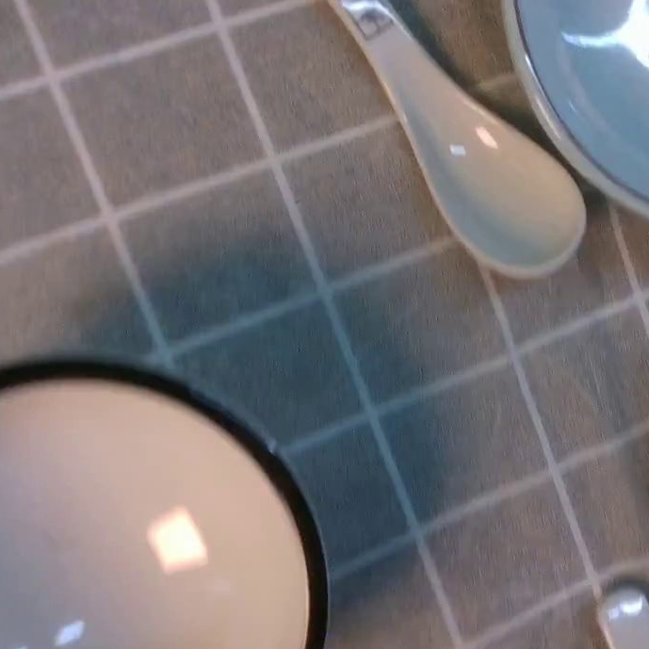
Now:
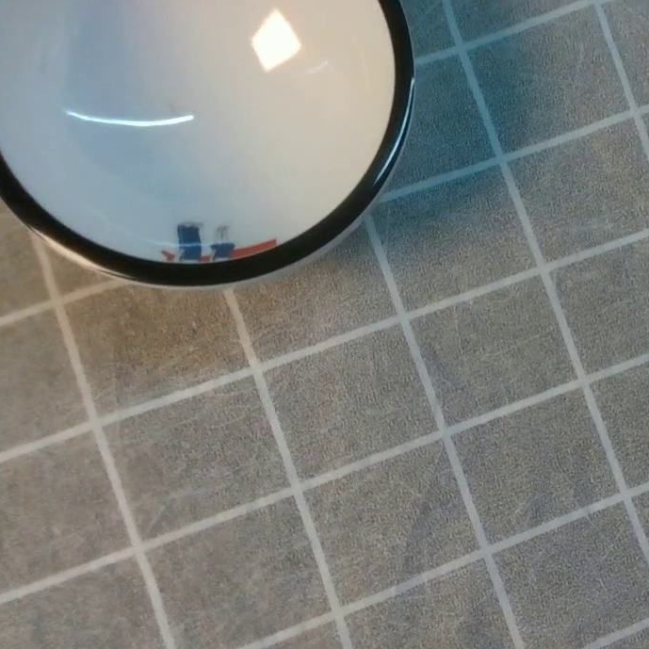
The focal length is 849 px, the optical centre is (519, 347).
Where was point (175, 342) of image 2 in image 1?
out of view
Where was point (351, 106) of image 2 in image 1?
[256, 597]
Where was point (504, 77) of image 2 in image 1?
[417, 446]
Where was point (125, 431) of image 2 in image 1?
out of view
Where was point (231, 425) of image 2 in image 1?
out of view
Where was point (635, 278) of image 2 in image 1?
[553, 641]
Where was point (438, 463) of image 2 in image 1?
out of view
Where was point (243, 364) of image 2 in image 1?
out of view
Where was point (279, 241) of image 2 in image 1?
out of view
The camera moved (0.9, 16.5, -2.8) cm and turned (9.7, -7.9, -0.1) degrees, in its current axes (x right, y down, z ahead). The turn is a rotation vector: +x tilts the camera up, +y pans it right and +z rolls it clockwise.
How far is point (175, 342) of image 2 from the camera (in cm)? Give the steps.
In image 1: out of view, so can't triangulate
Depth ≈ 26.3 cm
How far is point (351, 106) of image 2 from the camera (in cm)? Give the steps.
In image 1: (256, 597)
Lens distortion: small
Corrected for the turn = (256, 597) rotated by (-9.7, 7.9, 0.1) degrees = (366, 751)
Shift in y = 751 - 106 = 645 px
Pixels from centre = 751 - 347 = 404 px
Depth = (focal length × move down - pixels from centre × move ahead) / shift = (849 × 16.5 - 404 × (-2.8)) / 645 = (14008.5 - (-1131.2)) / 645 = 15139.7 / 645 = 23.5 cm
